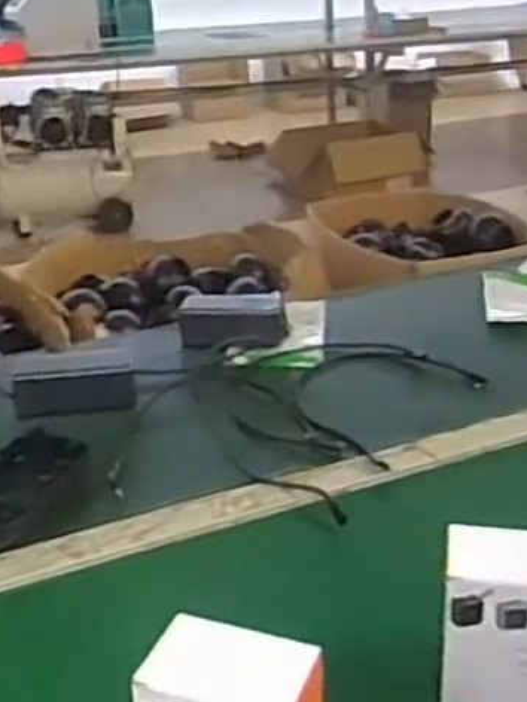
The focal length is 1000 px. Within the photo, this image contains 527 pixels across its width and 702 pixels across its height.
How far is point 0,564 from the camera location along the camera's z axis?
2.973ft

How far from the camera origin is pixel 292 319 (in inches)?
51.68

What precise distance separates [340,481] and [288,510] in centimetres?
8.4

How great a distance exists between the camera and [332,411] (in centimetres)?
118.1

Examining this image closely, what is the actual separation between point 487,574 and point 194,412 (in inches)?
17.66

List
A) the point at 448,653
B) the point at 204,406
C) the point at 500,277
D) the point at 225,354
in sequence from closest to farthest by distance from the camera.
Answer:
the point at 448,653
the point at 204,406
the point at 225,354
the point at 500,277

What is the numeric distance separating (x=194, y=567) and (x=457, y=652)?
0.929 ft

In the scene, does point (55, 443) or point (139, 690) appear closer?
point (139, 690)

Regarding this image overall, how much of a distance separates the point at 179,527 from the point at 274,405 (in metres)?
0.251

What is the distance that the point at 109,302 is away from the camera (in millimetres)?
2238

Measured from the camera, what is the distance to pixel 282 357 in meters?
1.253

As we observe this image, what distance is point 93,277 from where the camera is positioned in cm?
244.5

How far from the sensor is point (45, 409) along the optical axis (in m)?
1.176

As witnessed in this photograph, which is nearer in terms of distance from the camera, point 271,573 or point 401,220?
point 271,573

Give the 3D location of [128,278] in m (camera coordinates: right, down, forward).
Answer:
(-0.309, -0.167, 2.295)

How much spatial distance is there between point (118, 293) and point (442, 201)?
890 mm

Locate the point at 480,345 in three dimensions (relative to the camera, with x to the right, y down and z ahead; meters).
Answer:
(0.286, -0.007, 1.313)

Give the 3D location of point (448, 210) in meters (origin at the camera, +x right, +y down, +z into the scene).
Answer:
(0.480, -0.363, 2.543)

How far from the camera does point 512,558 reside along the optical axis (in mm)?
702

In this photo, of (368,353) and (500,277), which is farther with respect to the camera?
(500,277)

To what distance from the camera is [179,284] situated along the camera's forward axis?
2.282 m

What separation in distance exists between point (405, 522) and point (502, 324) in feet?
1.495

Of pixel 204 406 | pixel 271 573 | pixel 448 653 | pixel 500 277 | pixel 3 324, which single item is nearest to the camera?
pixel 448 653
